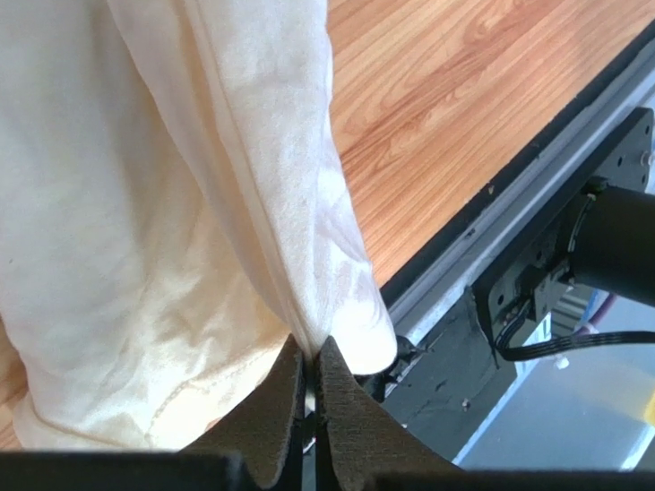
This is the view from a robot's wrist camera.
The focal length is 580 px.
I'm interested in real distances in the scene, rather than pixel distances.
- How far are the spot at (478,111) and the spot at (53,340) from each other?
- 207 mm
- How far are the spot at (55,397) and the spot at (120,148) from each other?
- 70 mm
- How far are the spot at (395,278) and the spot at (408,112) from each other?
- 76 mm
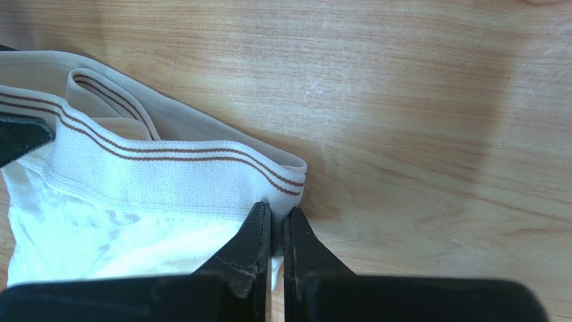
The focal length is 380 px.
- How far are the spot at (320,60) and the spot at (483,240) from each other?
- 81 mm
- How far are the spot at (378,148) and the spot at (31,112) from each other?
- 137 mm
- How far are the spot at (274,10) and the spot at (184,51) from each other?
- 41 mm
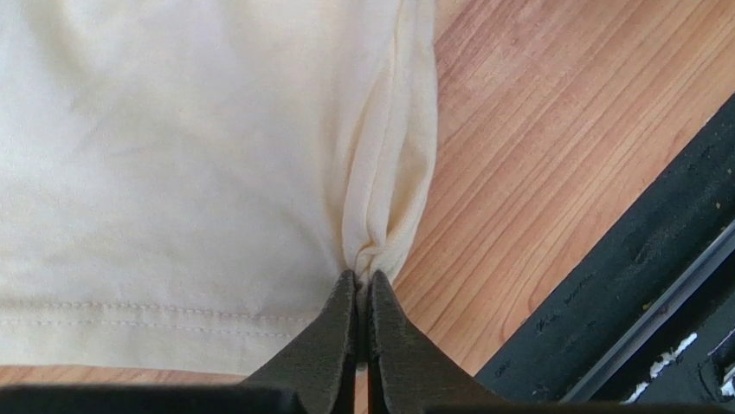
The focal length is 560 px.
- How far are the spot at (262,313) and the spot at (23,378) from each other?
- 72 mm
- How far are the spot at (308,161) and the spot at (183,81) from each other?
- 37 mm
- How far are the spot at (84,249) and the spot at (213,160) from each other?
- 42 mm
